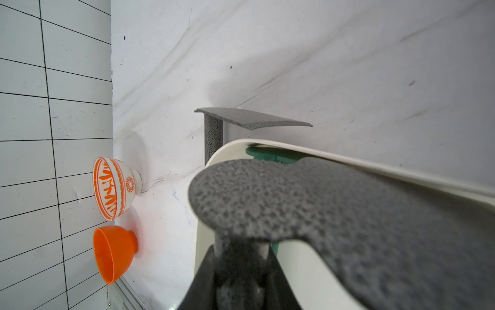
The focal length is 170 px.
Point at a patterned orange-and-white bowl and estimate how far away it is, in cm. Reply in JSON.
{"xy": [117, 183], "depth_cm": 30.0}
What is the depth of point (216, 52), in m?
0.226
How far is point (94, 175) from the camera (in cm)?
34.7
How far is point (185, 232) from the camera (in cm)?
29.5
